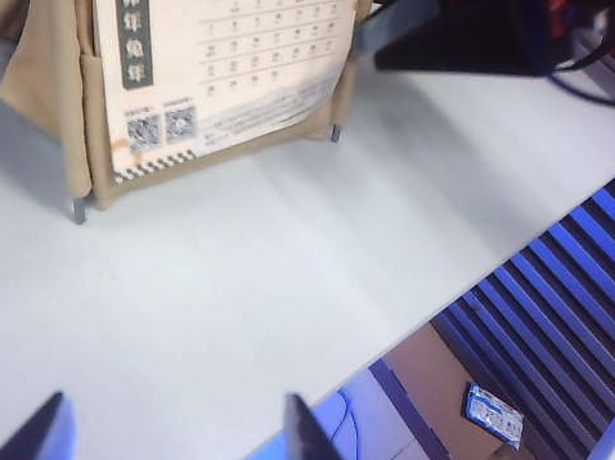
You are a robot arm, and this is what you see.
Q1. To slip past the calendar seen at (55, 90) without contact, should the gripper travel along the left or right part of the frame?
A1. right

Q2. If a robot asked for the item further right, in the camera's view, chose wrongly, which did it take, the page seen at (223, 39) or the calendar seen at (55, 90)?
A2. the calendar

